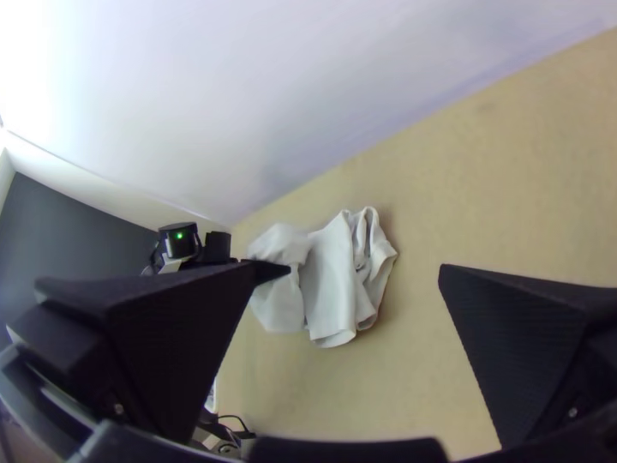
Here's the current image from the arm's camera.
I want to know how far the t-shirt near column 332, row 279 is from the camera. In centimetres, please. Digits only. 49.7
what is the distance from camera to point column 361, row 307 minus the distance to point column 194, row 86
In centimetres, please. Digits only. -14.2
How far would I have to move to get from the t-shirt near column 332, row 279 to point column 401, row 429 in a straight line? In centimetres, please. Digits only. 27.8
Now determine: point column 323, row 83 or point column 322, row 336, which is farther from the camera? point column 323, row 83
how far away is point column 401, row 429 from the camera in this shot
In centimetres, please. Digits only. 35.2
